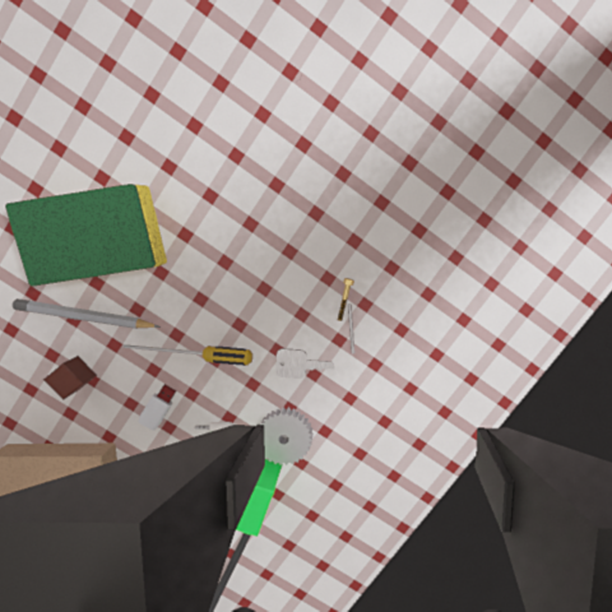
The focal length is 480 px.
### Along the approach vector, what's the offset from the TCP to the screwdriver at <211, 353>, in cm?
approximately 25.8 cm

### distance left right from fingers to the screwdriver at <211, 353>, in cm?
left: 13.5 cm

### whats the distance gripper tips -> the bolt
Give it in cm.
approximately 26.7 cm

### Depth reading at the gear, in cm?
approximately 41.7 cm

